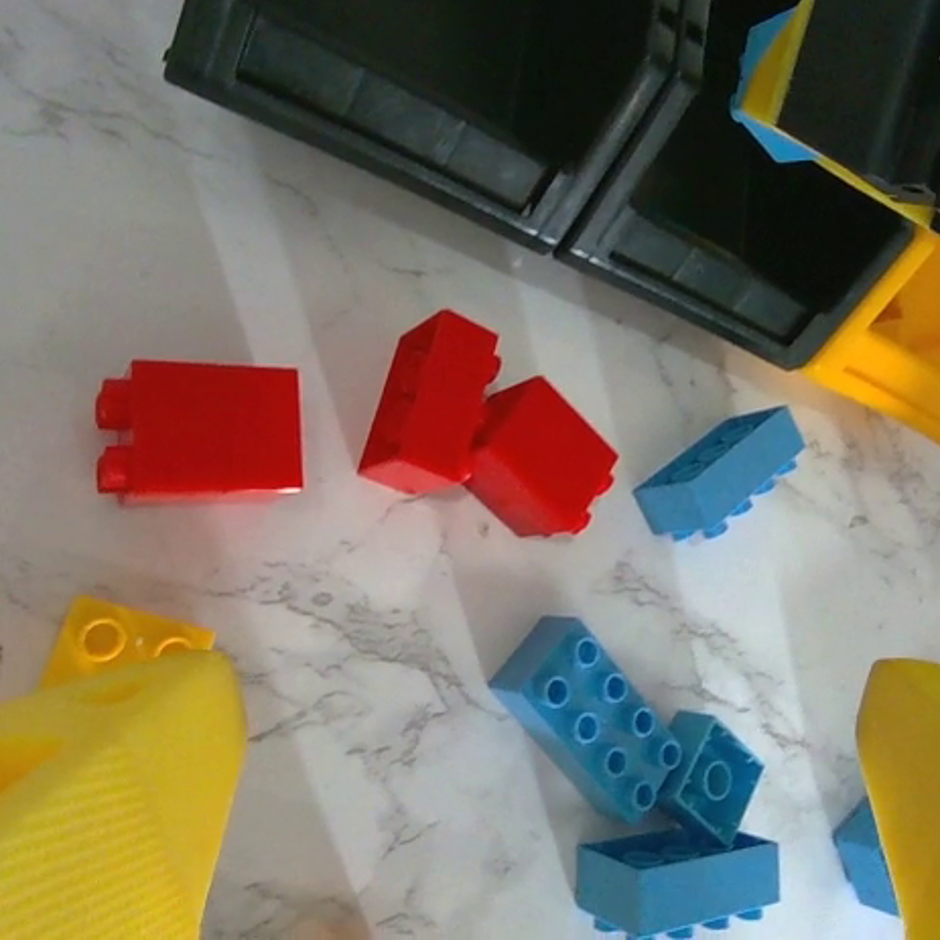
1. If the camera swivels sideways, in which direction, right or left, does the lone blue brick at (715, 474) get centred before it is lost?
right
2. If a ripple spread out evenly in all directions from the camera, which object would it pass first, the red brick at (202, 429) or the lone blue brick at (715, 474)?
the red brick
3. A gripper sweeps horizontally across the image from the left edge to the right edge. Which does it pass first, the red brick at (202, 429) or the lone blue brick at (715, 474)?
the red brick
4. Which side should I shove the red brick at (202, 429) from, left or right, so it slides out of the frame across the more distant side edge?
left
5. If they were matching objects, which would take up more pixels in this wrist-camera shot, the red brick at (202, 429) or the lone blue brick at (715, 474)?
the red brick
